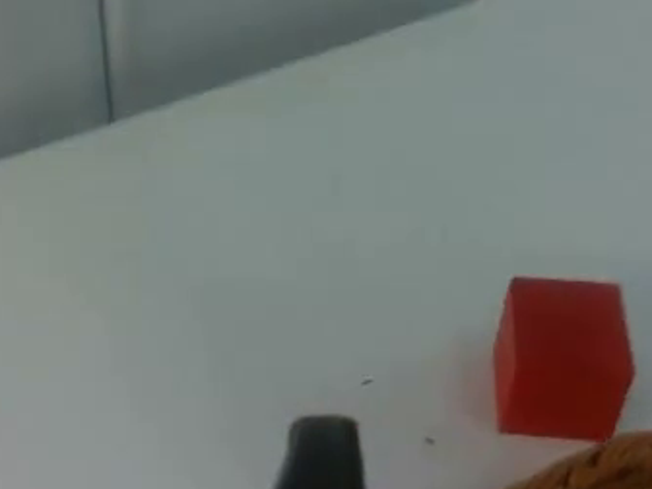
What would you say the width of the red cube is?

0.064 m.

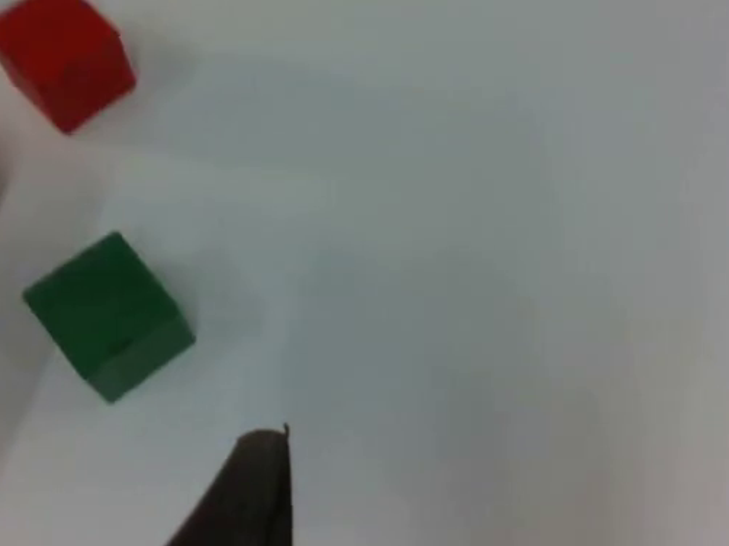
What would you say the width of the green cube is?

0.048 m.

